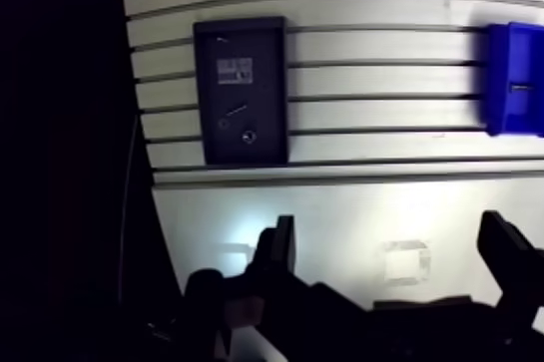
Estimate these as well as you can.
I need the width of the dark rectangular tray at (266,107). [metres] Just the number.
0.126
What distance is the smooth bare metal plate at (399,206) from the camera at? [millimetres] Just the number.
592
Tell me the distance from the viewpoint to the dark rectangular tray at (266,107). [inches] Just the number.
21.1
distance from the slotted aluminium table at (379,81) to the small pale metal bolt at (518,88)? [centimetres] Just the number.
21.6
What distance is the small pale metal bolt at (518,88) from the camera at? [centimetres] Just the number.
51.3
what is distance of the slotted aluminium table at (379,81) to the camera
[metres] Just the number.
0.524
